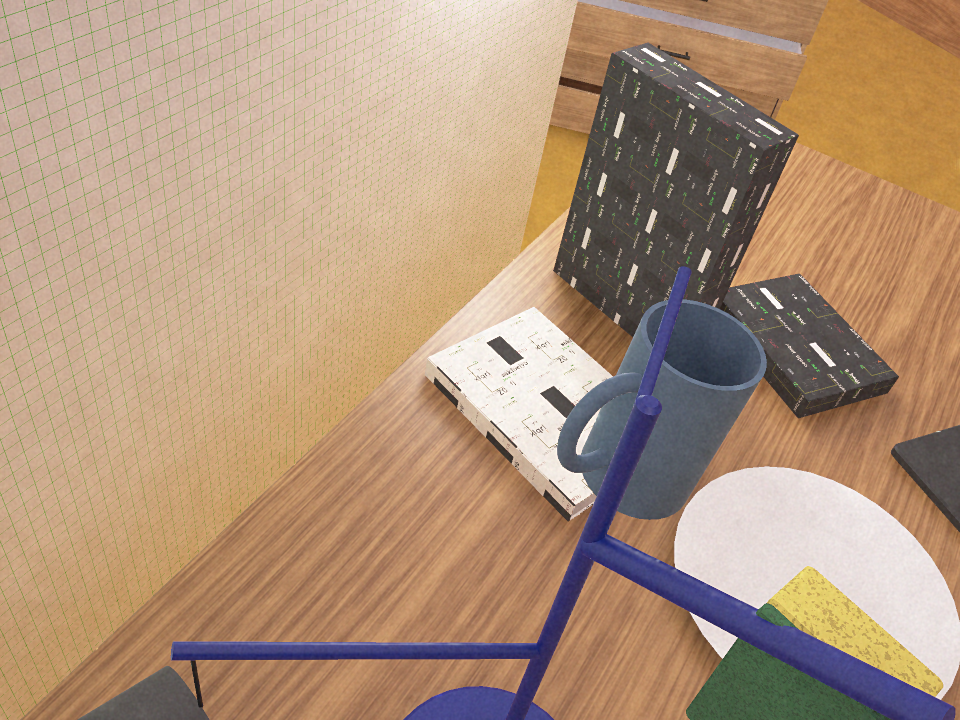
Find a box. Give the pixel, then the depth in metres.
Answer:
(808, 346), 0.979 metres

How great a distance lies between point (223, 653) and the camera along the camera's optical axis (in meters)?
0.40

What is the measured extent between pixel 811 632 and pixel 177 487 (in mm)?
915

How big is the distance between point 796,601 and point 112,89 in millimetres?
638

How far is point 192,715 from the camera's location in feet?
1.44

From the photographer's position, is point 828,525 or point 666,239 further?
point 666,239

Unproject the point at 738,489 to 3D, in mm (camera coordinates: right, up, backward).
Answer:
(243, -122, -840)

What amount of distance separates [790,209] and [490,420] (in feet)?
2.03

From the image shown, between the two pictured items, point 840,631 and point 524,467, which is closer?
point 840,631

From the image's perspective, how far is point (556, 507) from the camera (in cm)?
80.8

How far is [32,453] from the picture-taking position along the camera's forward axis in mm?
841

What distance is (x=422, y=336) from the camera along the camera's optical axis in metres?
1.56

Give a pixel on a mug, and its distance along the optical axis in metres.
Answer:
[683, 400], 0.433 metres

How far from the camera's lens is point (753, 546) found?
809mm

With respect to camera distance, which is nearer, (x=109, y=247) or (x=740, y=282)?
(x=109, y=247)

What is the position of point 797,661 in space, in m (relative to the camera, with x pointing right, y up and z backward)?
(0.113, -0.107, -0.318)

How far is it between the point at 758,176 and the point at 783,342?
246 millimetres

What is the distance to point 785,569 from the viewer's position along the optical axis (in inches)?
31.37

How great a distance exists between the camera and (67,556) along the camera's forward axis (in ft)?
3.18
